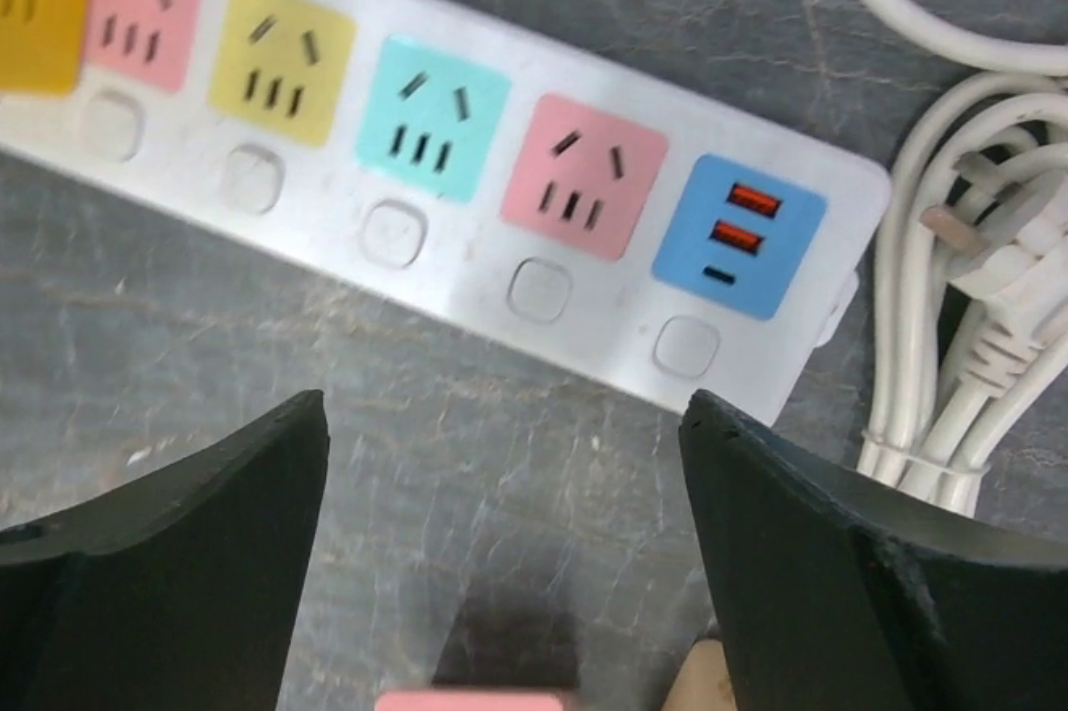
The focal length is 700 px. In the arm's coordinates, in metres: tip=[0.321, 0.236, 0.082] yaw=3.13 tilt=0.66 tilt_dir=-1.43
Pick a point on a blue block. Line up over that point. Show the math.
Blue block: pixel (740, 278)
Where the gripper would land: (525, 348)
Offset right in the picture: about 0.056 m
Offset up in the picture: about 0.021 m
Picture right, in the arm's axes = (cos(yaw), sin(yaw)) = (cos(3.13), sin(3.13)) = (-1.000, 0.012)
Picture up, in the arm's axes = (-sin(yaw), cos(yaw)) = (-0.012, -1.000)
Move = offset right * picture right + offset up * picture up = 0.056 * (-1.000, 0.012) + 0.021 * (-0.012, -1.000) = (-0.056, -0.020) m
Goal = tip + move = (0.321, 0.236) + (-0.056, -0.020) = (0.265, 0.216) m
Length of the move = sqrt((-0.056)^2 + (-0.020)^2) = 0.059 m
Lined up before the move (within 0.02 m)? 0.059 >= 0.02, so no
